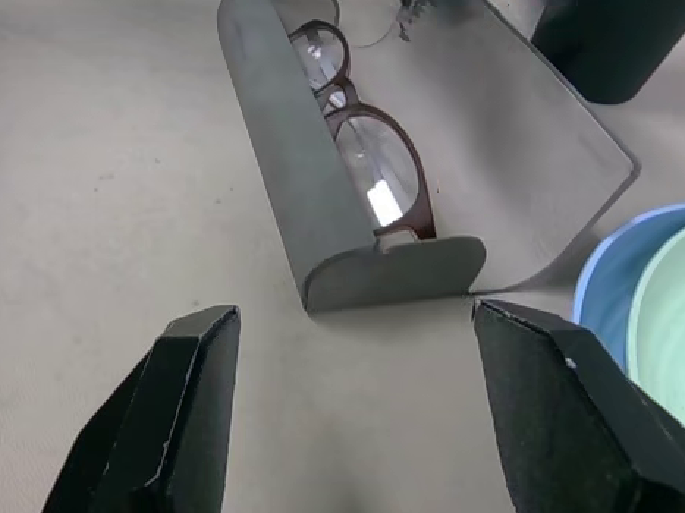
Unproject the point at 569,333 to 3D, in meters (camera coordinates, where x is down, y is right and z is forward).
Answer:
(0.010, 0.030, 0.081)

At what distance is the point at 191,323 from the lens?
3.38 inches

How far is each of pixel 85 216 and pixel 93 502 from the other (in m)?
0.149

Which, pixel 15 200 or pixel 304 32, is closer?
pixel 15 200

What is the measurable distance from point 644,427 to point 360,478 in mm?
98

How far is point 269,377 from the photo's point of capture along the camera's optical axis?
6.50 inches

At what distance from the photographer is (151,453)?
0.202 ft

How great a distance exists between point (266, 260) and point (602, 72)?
0.186m

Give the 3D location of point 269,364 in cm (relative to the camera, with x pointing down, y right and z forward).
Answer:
(3.1, -2.2, 16.8)

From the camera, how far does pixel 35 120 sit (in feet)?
0.694

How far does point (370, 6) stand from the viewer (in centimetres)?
31.8

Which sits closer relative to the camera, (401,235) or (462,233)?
(401,235)

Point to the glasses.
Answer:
(360, 148)

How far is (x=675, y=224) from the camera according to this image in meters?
0.190

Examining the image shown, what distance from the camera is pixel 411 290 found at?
187 millimetres

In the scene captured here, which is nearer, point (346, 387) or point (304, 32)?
point (346, 387)

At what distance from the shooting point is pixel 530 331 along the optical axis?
0.085m

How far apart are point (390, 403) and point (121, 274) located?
0.091 metres
